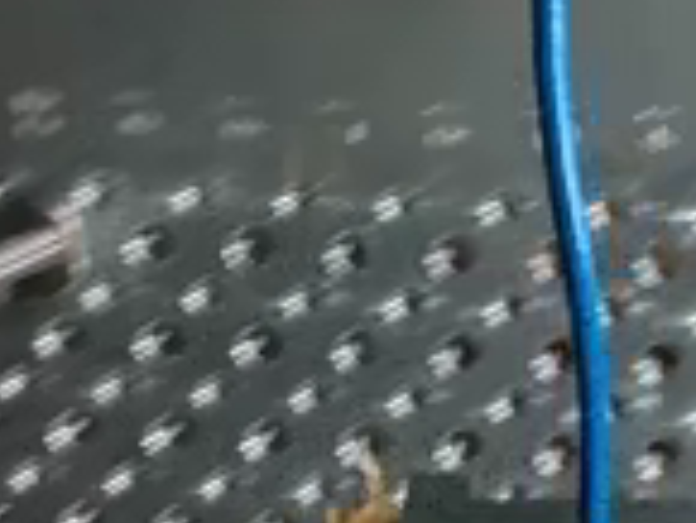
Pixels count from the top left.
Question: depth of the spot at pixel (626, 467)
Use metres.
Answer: Somewhere near 0.279 metres.

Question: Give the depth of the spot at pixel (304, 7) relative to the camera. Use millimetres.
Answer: Depth: 274 millimetres.

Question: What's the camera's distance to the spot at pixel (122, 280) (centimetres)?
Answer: About 29.8 centimetres.

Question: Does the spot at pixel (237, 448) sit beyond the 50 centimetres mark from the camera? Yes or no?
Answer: No

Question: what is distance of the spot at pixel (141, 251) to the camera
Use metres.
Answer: It's 0.296 metres away.

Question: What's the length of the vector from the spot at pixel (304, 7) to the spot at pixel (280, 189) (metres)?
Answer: Roughly 0.035 metres in a straight line.

